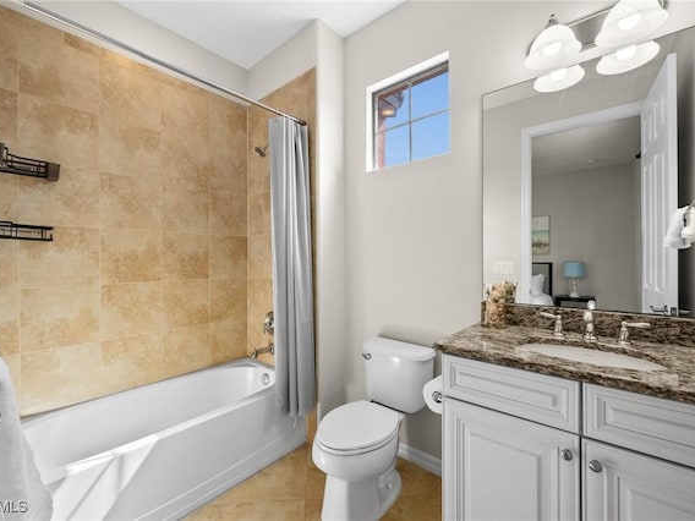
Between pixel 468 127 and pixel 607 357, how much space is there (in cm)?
119

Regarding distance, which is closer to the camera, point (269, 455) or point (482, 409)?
point (482, 409)

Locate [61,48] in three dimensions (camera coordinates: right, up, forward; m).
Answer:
(-1.57, 1.16, 1.71)

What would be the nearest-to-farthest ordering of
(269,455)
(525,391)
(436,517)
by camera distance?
(525,391) → (436,517) → (269,455)

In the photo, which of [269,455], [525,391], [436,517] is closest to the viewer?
[525,391]

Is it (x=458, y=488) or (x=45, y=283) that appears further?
(x=45, y=283)

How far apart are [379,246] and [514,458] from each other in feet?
4.19

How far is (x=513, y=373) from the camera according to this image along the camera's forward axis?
106 centimetres

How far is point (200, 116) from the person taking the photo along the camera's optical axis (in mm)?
2316

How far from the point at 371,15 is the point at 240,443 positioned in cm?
265

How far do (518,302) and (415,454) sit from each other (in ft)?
3.67

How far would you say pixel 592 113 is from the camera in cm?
138

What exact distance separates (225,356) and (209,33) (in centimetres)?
229

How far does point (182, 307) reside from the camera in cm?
222

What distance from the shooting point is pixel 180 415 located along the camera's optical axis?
7.02ft

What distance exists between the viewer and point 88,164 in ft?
5.91

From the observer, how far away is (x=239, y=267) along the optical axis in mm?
2562

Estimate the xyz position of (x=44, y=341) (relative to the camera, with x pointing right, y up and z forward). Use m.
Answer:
(-1.62, -0.43, 1.66)

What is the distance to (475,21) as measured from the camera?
1.67m

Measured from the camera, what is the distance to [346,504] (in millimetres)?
1447

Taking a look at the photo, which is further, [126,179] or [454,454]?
[126,179]

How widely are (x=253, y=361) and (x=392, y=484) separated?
1.28 metres

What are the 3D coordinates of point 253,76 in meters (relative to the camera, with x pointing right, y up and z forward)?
(-0.75, 1.47, 2.55)
